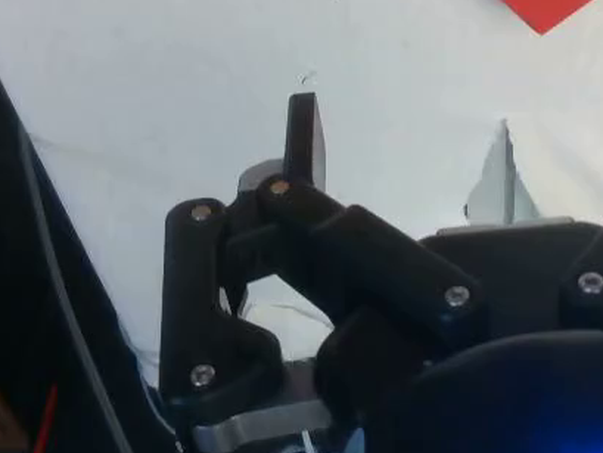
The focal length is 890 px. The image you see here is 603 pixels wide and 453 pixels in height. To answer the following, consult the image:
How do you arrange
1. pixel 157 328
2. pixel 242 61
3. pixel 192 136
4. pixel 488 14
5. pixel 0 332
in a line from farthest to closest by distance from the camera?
pixel 0 332
pixel 157 328
pixel 192 136
pixel 242 61
pixel 488 14

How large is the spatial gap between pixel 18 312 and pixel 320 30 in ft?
2.815

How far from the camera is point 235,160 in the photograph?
2.395 ft

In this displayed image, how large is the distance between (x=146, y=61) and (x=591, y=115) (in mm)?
335

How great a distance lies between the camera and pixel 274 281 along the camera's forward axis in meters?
0.835

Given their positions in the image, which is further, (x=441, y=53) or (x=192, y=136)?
(x=192, y=136)

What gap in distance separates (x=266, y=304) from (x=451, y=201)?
0.722 feet

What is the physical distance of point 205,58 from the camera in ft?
2.152

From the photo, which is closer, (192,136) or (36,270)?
(192,136)

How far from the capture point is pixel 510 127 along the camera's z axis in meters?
0.682

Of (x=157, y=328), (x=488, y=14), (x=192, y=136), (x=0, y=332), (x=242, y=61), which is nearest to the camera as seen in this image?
(x=488, y=14)

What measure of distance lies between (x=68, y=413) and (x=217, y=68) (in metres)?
0.699

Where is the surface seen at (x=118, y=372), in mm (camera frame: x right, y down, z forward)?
(-235, 189, 1186)

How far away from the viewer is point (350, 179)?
0.737m

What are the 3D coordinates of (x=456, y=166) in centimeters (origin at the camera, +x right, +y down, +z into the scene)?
(12.5, -4.9, 71.7)

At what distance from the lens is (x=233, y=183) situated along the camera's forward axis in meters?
0.751

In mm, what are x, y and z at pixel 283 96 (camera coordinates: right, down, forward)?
(-13, -98, 678)

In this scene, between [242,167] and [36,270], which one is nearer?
[242,167]

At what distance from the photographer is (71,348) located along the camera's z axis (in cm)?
127.0

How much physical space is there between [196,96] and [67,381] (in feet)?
2.216

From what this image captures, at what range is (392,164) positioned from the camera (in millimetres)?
723

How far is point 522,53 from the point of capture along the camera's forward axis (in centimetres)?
63.4

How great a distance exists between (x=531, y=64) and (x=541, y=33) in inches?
3.16
